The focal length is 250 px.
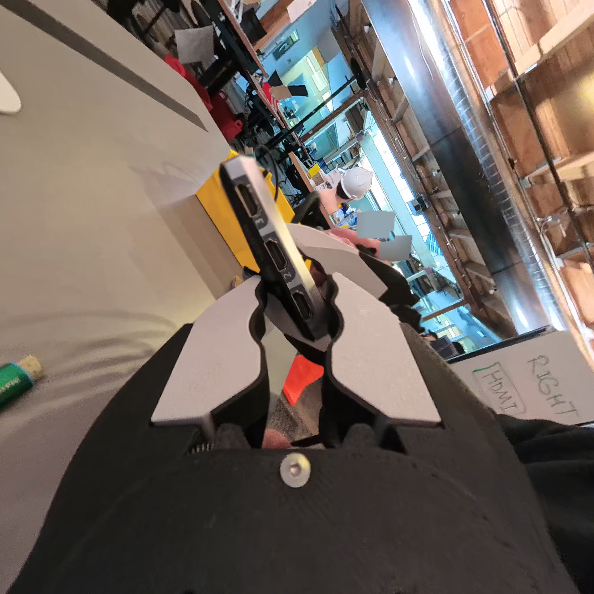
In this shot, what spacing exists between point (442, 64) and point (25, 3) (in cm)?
419.4

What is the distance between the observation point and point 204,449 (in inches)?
2.56

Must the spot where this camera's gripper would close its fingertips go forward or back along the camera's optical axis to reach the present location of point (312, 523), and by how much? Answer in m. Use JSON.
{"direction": "back", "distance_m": 0.101}

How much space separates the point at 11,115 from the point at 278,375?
414mm

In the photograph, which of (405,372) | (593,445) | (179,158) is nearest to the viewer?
(405,372)

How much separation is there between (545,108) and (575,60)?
1.876 feet

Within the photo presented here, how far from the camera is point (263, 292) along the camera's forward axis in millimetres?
123

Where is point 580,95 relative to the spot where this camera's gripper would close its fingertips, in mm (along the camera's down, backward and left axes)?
(-2055, -2414, -2906)

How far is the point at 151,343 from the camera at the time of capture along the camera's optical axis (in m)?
0.24

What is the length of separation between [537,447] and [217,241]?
54.0 centimetres

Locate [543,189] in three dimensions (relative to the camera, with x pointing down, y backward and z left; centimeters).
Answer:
(-150.2, -348.1, -344.2)

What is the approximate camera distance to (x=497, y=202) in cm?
336.8

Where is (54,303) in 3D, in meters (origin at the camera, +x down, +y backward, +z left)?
(0.005, -0.189, 0.184)

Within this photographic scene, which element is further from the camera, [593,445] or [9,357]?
[593,445]

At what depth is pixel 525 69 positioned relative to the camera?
2.53 m

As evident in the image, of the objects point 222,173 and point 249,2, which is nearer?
point 222,173

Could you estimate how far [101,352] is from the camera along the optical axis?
0.660 feet

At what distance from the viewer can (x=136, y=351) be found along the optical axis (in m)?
0.23

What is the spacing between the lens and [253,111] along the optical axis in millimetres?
3754

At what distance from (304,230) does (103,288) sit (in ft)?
0.65

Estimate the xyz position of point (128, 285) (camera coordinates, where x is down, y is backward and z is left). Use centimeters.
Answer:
(-1.1, -24.9, 16.9)

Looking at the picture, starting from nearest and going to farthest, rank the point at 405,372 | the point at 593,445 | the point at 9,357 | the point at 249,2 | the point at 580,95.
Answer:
the point at 405,372 → the point at 9,357 → the point at 593,445 → the point at 249,2 → the point at 580,95

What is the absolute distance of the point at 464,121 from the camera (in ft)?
10.35

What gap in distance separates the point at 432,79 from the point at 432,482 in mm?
4858

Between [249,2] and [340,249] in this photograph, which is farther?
[249,2]

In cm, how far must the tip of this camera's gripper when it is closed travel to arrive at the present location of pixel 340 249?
3.8

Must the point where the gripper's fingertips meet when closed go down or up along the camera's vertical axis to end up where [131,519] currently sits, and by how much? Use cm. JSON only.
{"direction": "down", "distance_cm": 4.8}
